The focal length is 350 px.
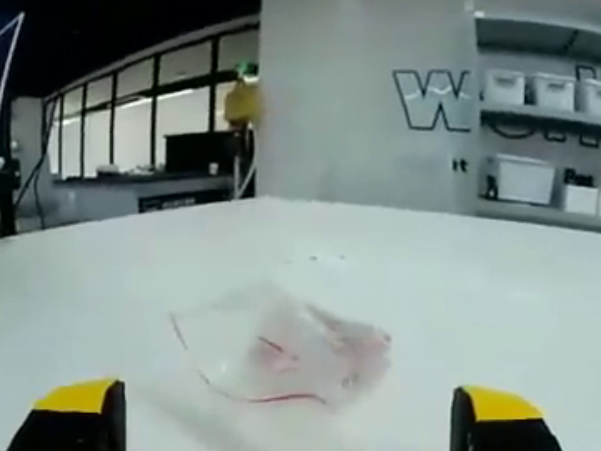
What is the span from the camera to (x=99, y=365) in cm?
17.5

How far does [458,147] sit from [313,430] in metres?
2.567

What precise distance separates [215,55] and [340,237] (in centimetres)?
381.5

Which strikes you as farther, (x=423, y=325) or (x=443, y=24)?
(x=443, y=24)

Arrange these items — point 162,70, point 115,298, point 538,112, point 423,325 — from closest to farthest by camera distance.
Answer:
point 423,325
point 115,298
point 538,112
point 162,70

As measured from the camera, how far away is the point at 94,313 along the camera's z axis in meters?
0.241

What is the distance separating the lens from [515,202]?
1895 millimetres

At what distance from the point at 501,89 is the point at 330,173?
144.7 centimetres

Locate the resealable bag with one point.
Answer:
(277, 348)

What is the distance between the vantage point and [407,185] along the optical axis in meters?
2.532

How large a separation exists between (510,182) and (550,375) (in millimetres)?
2100

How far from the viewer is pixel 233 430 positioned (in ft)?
0.455

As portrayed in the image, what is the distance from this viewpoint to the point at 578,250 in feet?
1.577

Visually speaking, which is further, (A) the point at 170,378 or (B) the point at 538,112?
(B) the point at 538,112

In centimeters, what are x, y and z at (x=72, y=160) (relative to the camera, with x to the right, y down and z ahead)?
(-363.5, -105.8, 470.2)

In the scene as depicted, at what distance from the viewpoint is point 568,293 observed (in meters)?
0.294

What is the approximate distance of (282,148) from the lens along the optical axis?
281.4 cm

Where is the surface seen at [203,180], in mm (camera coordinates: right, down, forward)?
(-697, -328, 2468)
